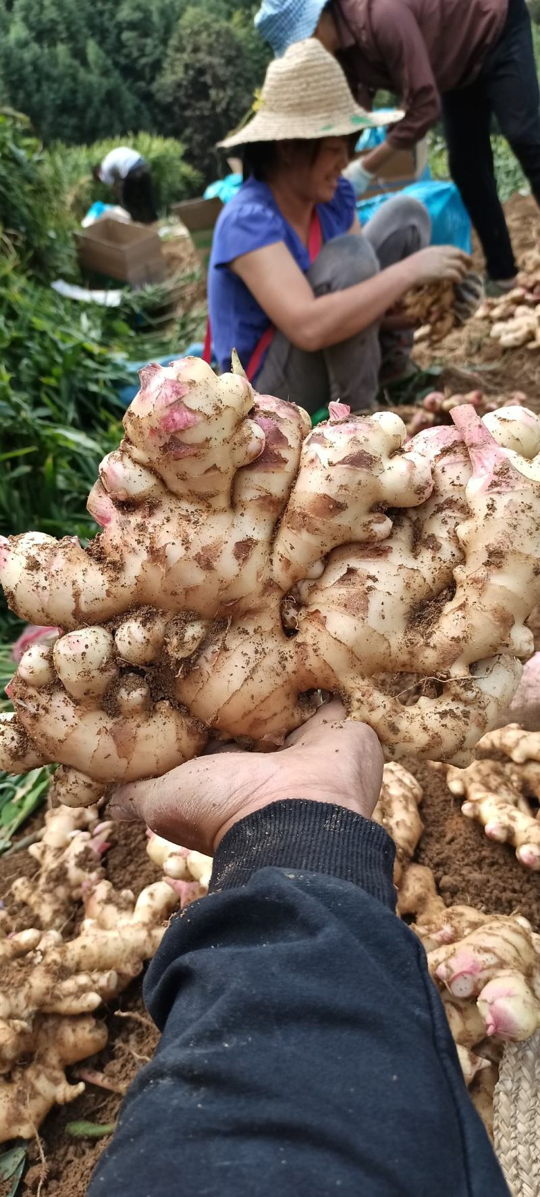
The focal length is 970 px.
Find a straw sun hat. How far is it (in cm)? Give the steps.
Pixel: (306, 99)
Endpoints: (219, 142), (399, 111)
Span in pixels = sqrt((399 - 219)^2 + (142 - 111)^2) = 183 px
Actual span: about 38.8 cm
Depth = focal length * actual span / span in pixels = 970 * 38.8 / 183 = 205.7 cm
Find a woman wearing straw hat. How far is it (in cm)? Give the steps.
Pixel: (312, 246)
Endpoints: (298, 46), (323, 404)
Span in pixels = sqrt((323 - 298)^2 + (404 - 46)^2) = 359 px
Actual span: about 82.4 cm
Depth = focal length * actual span / span in pixels = 970 * 82.4 / 359 = 222.6 cm
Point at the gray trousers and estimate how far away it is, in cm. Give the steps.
Pixel: (369, 344)
Endpoints: (306, 411), (407, 198)
Span in pixels = sqrt((407 - 306)^2 + (411 - 198)^2) = 236 px
Actual span: about 59.0 cm
Depth = focal length * actual span / span in pixels = 970 * 59.0 / 236 = 242.5 cm
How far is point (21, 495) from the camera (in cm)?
227.1
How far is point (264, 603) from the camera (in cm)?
122.4
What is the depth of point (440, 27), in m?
2.61
